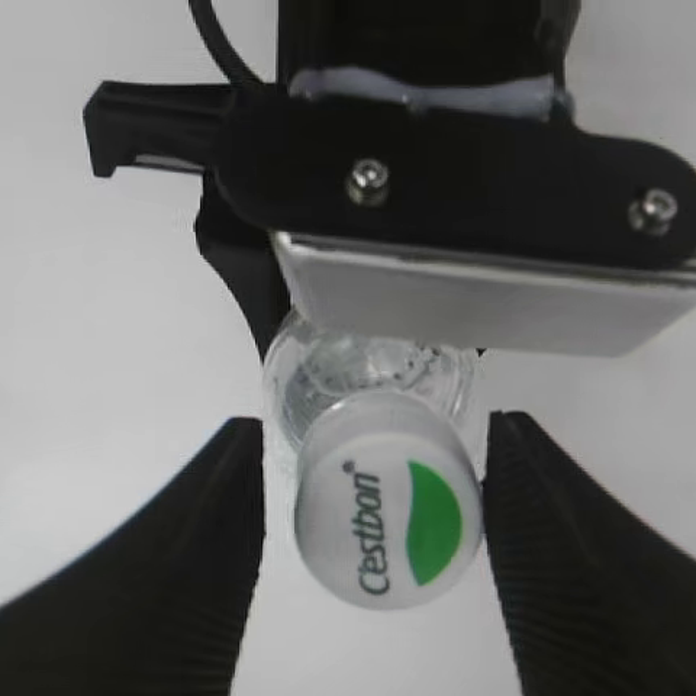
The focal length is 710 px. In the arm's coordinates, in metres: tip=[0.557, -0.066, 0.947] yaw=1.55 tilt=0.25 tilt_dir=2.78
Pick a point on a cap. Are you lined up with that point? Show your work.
Cap: pixel (384, 502)
Spot straight below the gripper: (378, 470)
Offset right in the picture ~ 0.000 m
Offset up in the picture ~ -0.002 m
Picture right, in the arm's axes = (cos(yaw), sin(yaw)) = (cos(1.55), sin(1.55)) = (0.021, 1.000)
Picture up, in the arm's axes = (-sin(yaw), cos(yaw)) = (-1.000, 0.021)
Move = offset right * picture right + offset up * picture up = 0.000 * (0.021, 1.000) + (-0.002) * (-1.000, 0.021) = (0.002, 0.000) m
Target = tip + move = (0.557, -0.066) + (0.002, 0.000) = (0.559, -0.066) m
Distance to move = sqrt(0.002**2 + 0.000**2) = 0.002 m
Lined up (within 0.02 m)? 0.002 < 0.02, so yes
